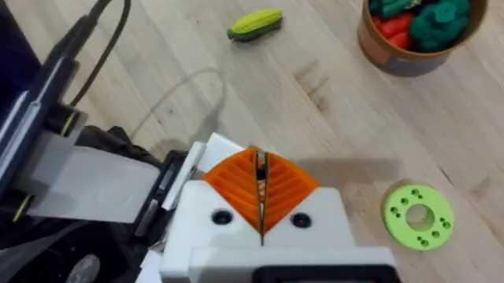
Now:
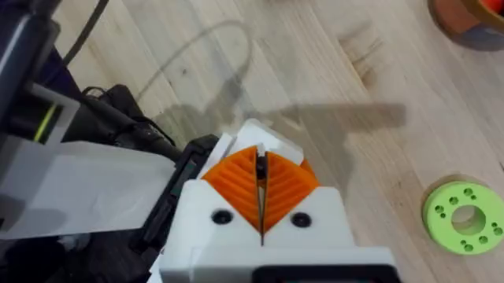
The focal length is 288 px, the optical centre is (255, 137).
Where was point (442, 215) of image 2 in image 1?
[398, 215]
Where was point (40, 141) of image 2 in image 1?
[65, 134]
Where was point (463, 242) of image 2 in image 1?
[419, 238]
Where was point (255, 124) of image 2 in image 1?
[220, 136]
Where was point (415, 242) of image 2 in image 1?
[380, 244]
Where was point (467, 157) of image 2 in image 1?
[411, 163]
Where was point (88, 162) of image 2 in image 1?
[94, 161]
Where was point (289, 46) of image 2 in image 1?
[255, 85]
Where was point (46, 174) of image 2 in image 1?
[64, 167]
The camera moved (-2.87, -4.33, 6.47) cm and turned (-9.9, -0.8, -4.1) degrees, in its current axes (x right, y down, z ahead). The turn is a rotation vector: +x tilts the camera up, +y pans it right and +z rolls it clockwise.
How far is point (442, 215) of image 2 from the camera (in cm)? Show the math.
In image 1: (398, 215)
Lens distortion: small
Corrected for the turn = (398, 215) rotated by (9.9, 0.8, 4.1) degrees = (394, 174)
Disparity in x = 394 − 442 = -48 px
Pixels from centre = 394 − 255 = 139 px
Depth = (focal length × move right − pixels from centre × move ahead) / disparity = (288 × (-2.87) − 139 × 6.47) / (-48) = (-826.56 − 899.33) / (-48) = -1725.89 / (-48) = 36.0 cm
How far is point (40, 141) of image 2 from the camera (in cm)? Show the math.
In image 1: (65, 134)
Lens distortion: small
Corrected for the turn = (65, 134) rotated by (9.9, 0.8, 4.1) degrees = (69, 70)
Disparity in y = 70 − 141 = -71 px
Pixels from centre = 70 − 137 = -67 px
Depth = (focal length × move down − pixels from centre × move ahead) / disparity = (288 × (-4.33) − (-67) × 6.47) / (-71) = (-1247.04 − (-433.49)) / (-71) = -813.55 / (-71) = 11.5 cm
